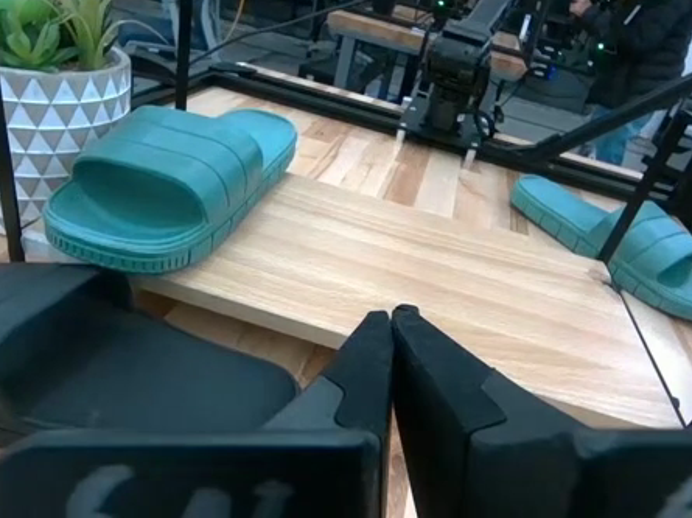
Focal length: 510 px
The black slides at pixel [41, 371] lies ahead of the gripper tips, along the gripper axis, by 105 mm.
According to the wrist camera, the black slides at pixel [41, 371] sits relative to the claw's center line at 82 mm down.
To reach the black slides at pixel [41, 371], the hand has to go left.
